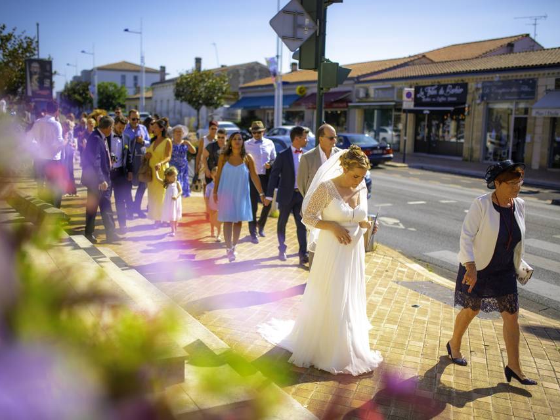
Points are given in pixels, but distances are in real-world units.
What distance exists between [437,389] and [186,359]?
106 inches

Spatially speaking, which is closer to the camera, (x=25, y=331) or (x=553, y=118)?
(x=25, y=331)

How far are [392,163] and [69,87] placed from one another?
2352 inches

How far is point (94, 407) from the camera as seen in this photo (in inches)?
32.2

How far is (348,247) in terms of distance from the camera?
448 centimetres

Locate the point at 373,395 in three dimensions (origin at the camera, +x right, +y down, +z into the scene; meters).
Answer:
(0.69, 1.37, 4.00)

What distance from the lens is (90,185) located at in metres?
7.96

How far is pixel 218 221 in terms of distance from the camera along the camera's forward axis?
28.2 feet

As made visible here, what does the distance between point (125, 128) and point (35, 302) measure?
9763 mm

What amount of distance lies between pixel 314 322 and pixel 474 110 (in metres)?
26.2

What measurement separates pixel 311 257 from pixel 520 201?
2.69 m

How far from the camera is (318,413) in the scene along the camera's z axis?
3422 millimetres

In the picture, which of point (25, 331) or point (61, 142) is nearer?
point (25, 331)

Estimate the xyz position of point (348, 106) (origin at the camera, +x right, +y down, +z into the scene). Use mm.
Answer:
(4667, -7071, 37044)

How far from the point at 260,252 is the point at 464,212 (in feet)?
21.9

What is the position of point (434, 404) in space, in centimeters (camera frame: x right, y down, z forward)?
(112, 141, 393)

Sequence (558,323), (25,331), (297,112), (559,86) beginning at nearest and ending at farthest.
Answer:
(25,331) < (558,323) < (559,86) < (297,112)

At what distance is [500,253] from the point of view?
439 cm

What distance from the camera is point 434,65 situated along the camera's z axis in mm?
33116

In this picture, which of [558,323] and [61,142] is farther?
[61,142]

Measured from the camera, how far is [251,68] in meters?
66.0

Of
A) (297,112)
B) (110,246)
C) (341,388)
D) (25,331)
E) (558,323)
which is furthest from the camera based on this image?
(297,112)

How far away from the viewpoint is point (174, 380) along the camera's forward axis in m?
0.90
